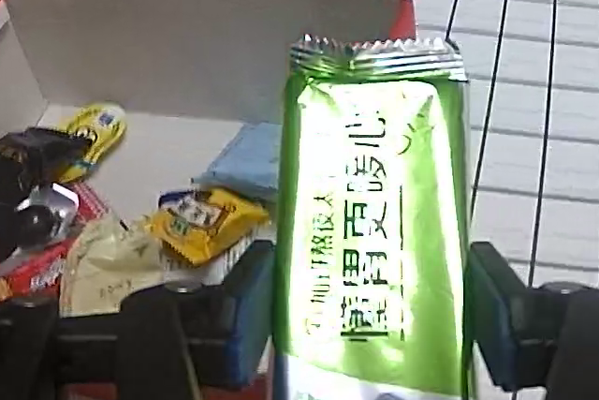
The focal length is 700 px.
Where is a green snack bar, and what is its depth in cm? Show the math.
Location: (370, 304)
Edge pixels: (278, 243), (466, 246)
Size in pixels = sqrt((466 - 278)^2 + (246 - 243)^2) = 188 px
Real size: about 3.7 cm
Distance = focal length * real size / size in pixels = 700 * 3.7 / 188 = 13.8 cm
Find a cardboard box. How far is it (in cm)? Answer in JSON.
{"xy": [193, 59], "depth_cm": 41.2}
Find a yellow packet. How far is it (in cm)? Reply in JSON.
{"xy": [198, 224], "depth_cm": 33.4}
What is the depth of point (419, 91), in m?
0.155
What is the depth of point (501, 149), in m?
0.411
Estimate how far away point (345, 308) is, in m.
0.129
